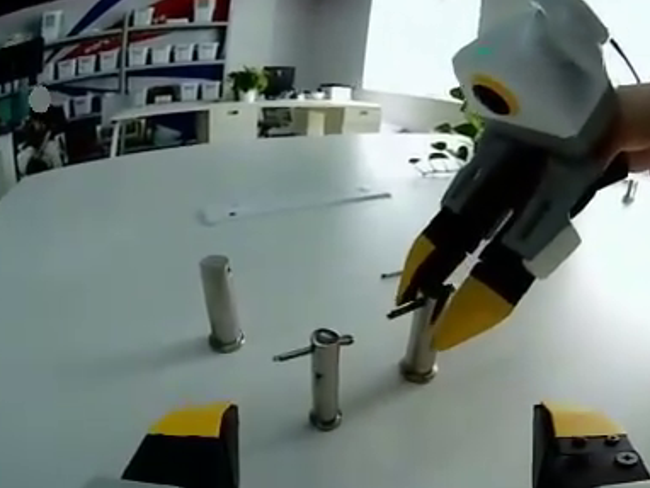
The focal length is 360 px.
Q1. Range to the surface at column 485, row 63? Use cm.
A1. roughly 13.6 cm

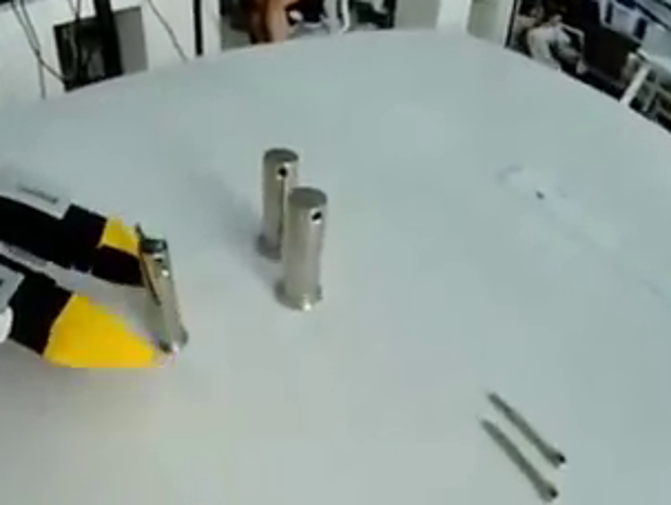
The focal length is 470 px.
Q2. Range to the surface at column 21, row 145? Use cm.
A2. roughly 38.3 cm

